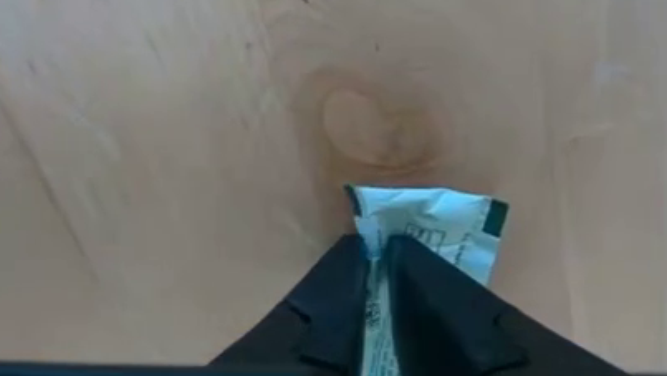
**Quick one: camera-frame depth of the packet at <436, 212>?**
9.4 cm

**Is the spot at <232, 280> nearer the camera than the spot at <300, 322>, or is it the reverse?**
the spot at <300, 322>

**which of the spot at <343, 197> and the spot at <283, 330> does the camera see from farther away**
the spot at <343, 197>

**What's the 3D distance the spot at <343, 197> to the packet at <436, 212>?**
1.6 cm

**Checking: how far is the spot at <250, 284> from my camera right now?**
9.9 cm

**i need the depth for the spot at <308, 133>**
8.8 cm

